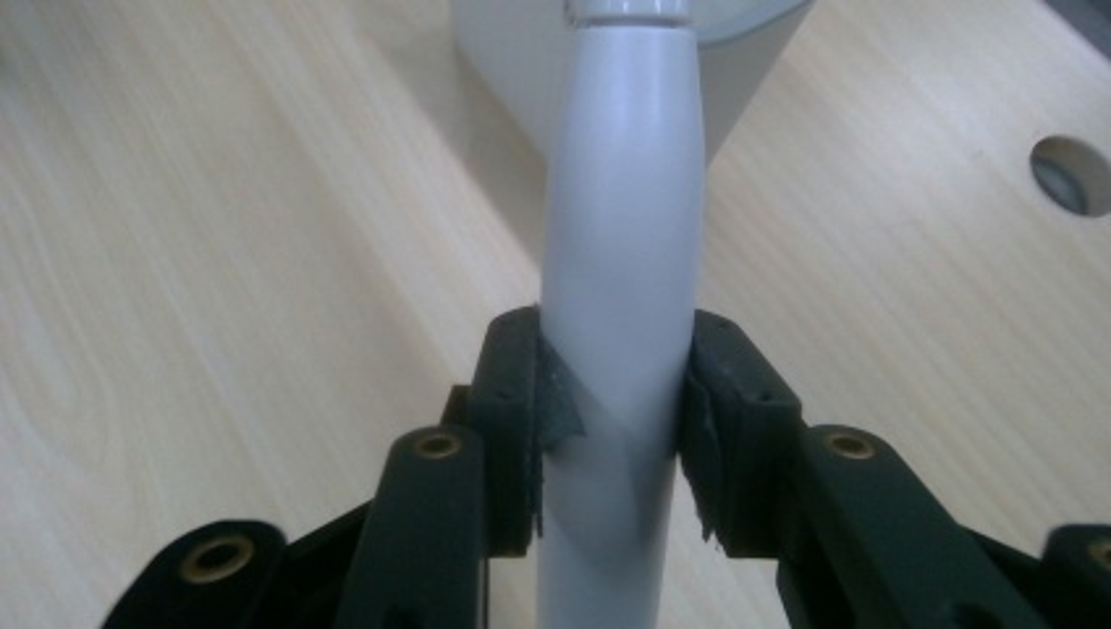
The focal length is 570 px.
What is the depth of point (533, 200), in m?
0.26
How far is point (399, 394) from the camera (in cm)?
23.2
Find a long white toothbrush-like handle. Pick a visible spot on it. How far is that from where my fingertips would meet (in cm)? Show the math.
Where the fingertips would meet: pixel (599, 347), depth ≈ 11.2 cm
Long white toothbrush-like handle: pixel (617, 263), depth ≈ 8.3 cm
Ahead = object depth - fingertip depth = 8.3 - 11.2 = -2.9 cm
Right of the fingertips ≈ 0.0 cm
Down from the fingertips ≈ -1.4 cm
Distance = sqrt(ahead^2 + right^2 + down^2) = sqrt((-2.9)^2 + 0.0^2 + (-1.4)^2) = 3.2 cm
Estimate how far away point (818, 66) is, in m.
0.31
